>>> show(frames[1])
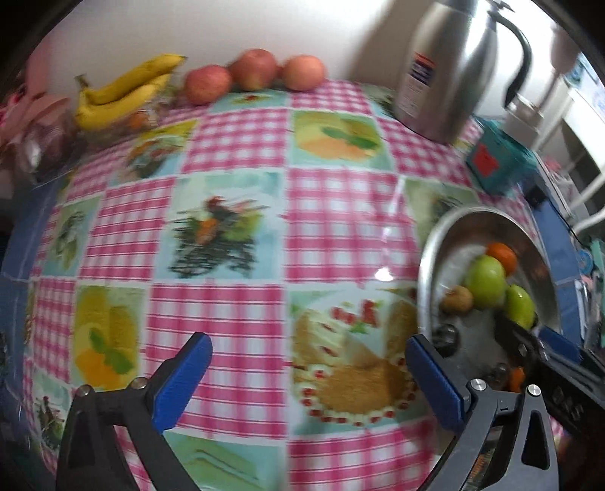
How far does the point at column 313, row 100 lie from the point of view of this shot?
28.6 cm.
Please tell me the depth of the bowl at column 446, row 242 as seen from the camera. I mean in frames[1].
18.6 cm.
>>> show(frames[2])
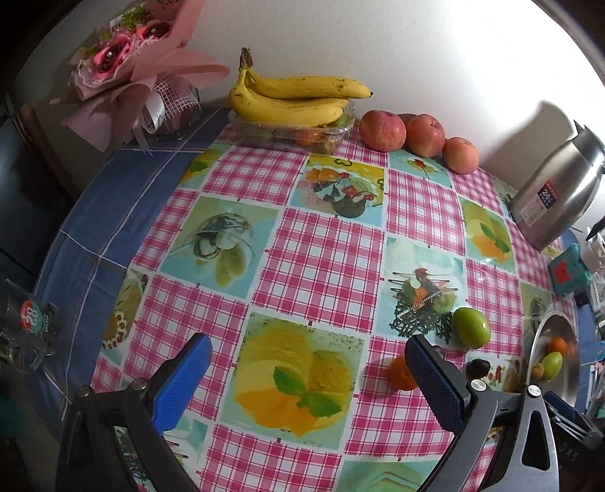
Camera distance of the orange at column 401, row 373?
18.0 cm.
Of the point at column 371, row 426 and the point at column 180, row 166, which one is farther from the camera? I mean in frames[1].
The point at column 180, row 166.
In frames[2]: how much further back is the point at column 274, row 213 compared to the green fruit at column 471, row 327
8.0 cm.
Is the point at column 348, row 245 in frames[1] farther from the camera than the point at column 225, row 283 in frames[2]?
Nope.
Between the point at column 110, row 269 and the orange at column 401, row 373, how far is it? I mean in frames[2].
36.4 cm.
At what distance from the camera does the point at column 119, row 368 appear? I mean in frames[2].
18.1 cm.
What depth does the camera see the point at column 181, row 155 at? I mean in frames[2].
32.4 cm.
